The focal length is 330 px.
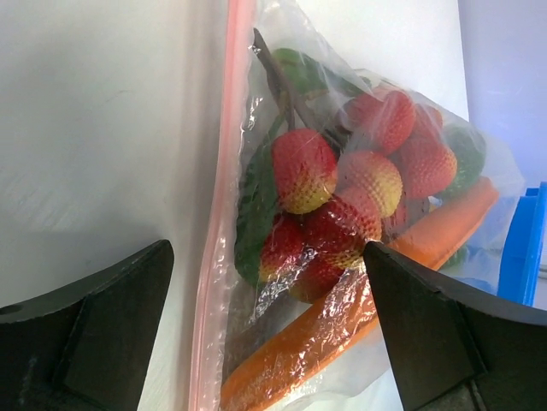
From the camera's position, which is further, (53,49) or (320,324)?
(320,324)

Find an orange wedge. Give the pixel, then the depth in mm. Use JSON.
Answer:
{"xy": [342, 317], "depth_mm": 167}

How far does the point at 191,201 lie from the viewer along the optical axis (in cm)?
15.7

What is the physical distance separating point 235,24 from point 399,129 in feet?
0.326

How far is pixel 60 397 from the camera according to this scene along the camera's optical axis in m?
0.074

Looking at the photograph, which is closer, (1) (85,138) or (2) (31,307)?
(2) (31,307)

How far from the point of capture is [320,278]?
0.164 meters

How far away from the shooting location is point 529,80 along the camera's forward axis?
48.2cm

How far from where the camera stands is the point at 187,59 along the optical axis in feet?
0.479

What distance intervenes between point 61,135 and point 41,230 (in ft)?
0.109

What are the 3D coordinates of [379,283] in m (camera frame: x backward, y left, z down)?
(-0.136, -0.043, 0.031)

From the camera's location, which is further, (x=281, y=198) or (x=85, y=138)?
(x=281, y=198)

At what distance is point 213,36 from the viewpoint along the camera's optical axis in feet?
0.507

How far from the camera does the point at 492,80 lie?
1.664ft

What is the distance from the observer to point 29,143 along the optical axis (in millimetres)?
107

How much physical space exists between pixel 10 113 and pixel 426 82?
40.4 centimetres

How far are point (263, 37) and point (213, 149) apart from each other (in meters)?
0.064

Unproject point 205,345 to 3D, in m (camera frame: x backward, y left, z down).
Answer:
(-0.164, 0.034, 0.067)
